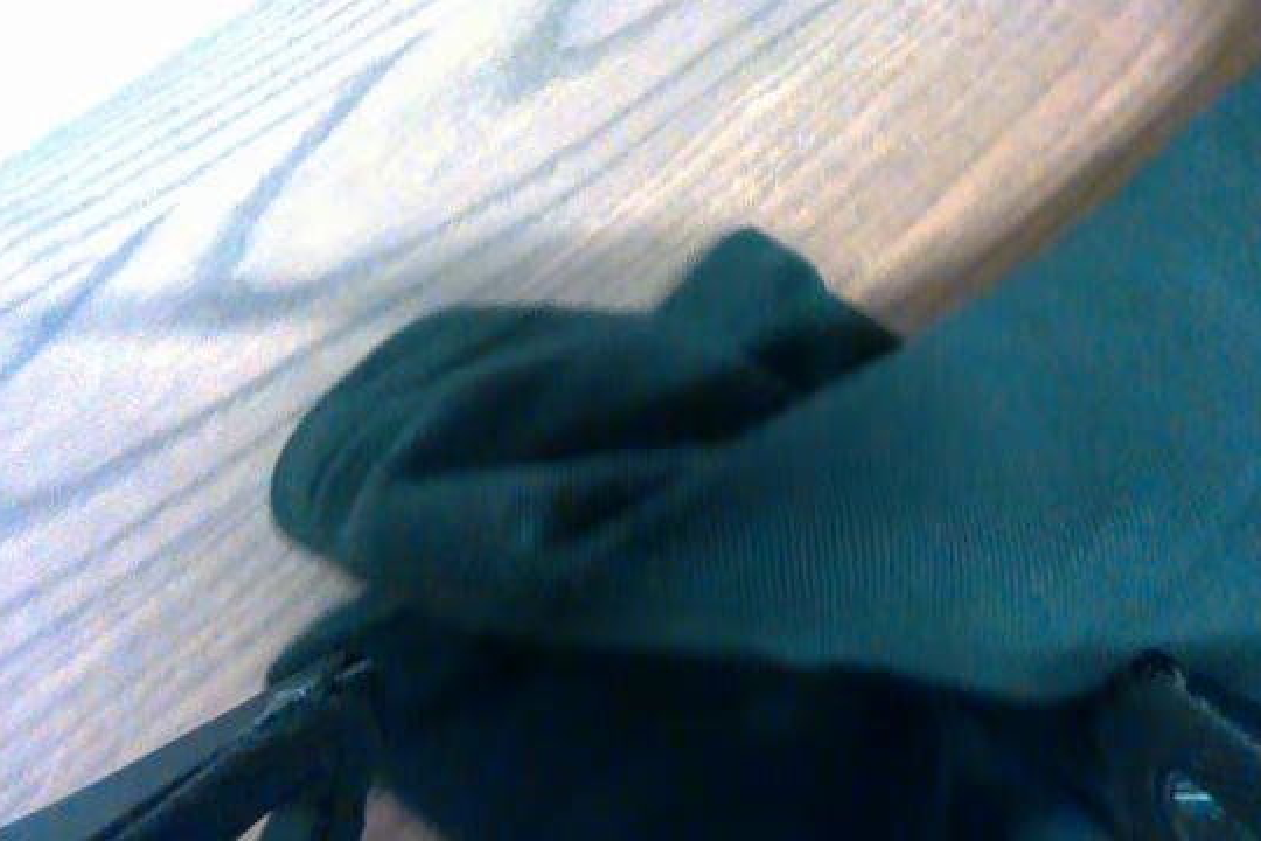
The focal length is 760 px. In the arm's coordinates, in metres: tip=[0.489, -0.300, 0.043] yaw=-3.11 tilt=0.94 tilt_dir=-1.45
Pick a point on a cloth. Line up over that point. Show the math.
Cloth: pixel (727, 529)
Spot straight below the gripper: (767, 724)
Error right in the picture ≈ -0.003 m
Error up in the picture ≈ 0.023 m
Picture right, in the arm's axes = (cos(yaw), sin(yaw)) = (cos(-3.11), sin(-3.11)) = (-1.000, -0.032)
Picture up, in the arm's axes = (-sin(yaw), cos(yaw)) = (0.032, -1.000)
Move = error right × picture right + error up × picture up = -0.003 × (-1.000, -0.032) + 0.023 × (0.032, -1.000) = (0.004, -0.023) m
Target = tip + move = (0.489, -0.300) + (0.004, -0.023) = (0.493, -0.323) m
Length of the move = √(0.004² + (-0.023)²) = 0.023 m
Lined up before moving (within 0.02 m)? 0.023 ≥ 0.02, so no
